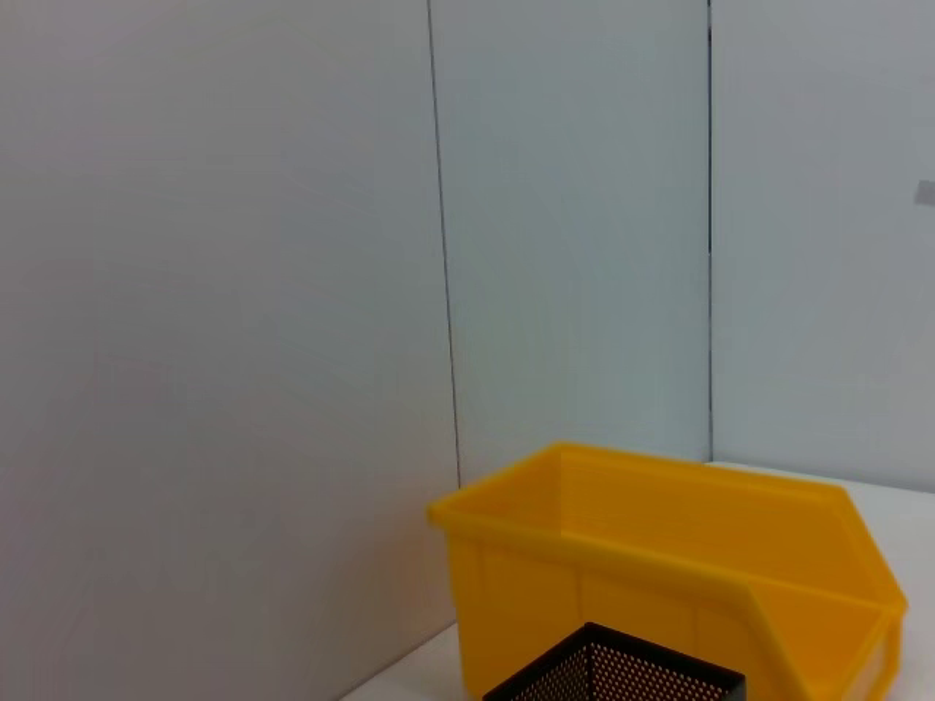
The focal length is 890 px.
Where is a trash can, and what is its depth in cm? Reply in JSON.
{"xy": [658, 571], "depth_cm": 40.9}
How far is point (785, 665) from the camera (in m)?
0.378
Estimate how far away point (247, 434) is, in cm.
45.6
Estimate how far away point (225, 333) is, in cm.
44.1
